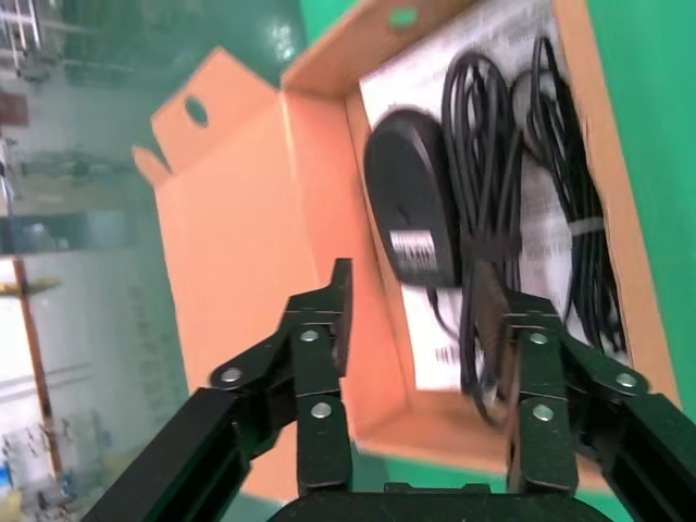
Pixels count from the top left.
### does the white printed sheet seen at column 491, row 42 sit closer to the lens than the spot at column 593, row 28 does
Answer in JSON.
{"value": false}

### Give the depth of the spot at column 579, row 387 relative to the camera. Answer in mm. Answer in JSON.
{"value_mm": 104}

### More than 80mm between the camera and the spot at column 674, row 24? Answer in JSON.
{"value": true}

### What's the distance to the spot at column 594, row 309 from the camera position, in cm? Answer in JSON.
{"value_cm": 18.3}

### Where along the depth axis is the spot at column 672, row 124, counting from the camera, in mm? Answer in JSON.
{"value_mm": 168}

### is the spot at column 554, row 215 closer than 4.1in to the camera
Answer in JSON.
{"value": false}

